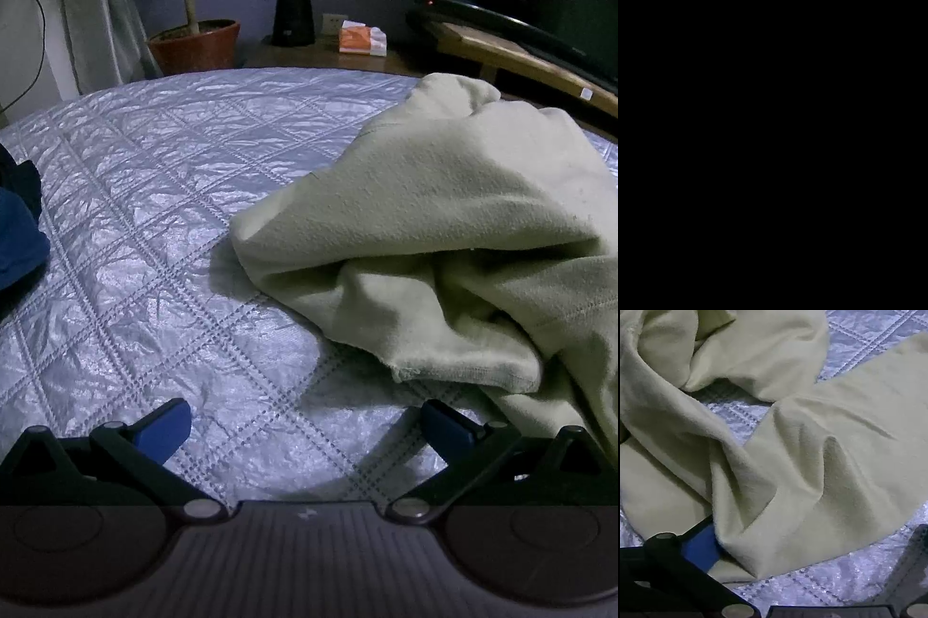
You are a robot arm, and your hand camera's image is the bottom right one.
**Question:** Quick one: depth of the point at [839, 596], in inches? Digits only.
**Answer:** 4

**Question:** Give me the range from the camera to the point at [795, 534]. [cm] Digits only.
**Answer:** 11

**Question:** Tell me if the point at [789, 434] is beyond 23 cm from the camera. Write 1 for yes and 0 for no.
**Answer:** 0

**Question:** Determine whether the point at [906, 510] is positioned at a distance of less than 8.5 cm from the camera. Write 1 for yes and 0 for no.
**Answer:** 0

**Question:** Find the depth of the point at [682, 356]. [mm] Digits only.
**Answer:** 135

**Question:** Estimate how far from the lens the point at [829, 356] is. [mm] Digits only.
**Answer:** 150

